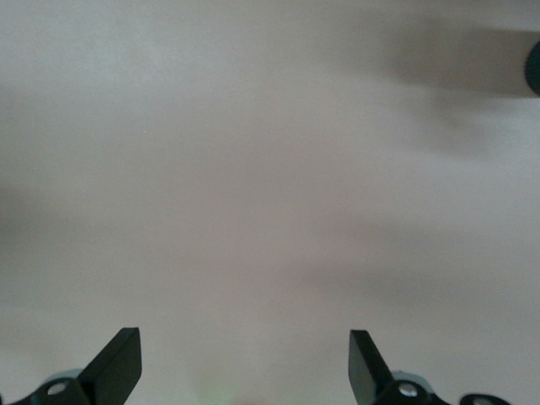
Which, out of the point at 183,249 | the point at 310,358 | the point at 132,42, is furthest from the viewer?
the point at 310,358

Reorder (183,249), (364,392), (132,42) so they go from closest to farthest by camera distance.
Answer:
(364,392) → (132,42) → (183,249)

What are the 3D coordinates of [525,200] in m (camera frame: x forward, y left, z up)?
(0.602, -0.440, 0.003)

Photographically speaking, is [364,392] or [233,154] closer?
[364,392]

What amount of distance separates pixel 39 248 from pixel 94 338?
0.20 meters

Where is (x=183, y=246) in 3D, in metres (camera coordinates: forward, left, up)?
(0.627, 0.153, -0.078)

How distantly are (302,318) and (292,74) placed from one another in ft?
1.40

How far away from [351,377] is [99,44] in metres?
0.60

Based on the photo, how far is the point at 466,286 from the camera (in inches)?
25.14

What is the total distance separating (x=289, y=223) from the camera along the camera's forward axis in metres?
0.61

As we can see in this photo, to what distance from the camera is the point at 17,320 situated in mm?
664

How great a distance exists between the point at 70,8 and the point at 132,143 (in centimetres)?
21.7

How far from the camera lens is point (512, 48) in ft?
1.80

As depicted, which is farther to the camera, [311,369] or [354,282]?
[311,369]

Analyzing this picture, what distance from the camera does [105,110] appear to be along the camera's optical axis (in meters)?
0.58

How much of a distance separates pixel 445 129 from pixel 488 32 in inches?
6.07

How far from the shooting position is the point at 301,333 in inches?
26.12

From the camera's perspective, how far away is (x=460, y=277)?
0.64 meters

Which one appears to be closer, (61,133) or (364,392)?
(364,392)

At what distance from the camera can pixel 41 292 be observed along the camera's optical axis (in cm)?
65.0

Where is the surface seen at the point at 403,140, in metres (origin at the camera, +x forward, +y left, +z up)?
(0.582, -0.219, 0.101)

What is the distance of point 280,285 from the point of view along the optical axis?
0.64 m

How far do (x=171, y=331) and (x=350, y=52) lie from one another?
58.1 cm
